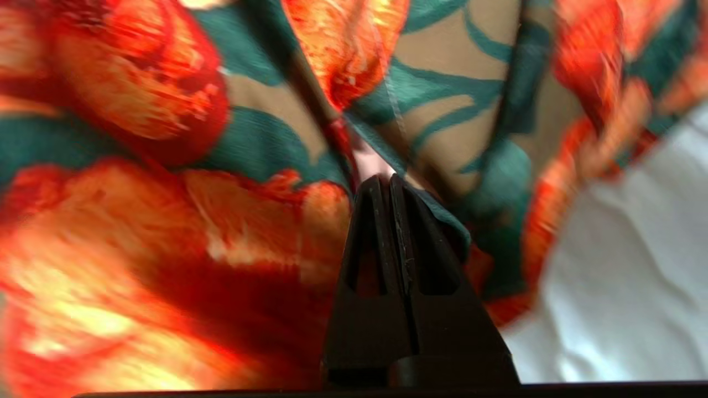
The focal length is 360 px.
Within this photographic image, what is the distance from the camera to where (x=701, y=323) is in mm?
185

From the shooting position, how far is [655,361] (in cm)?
18.0
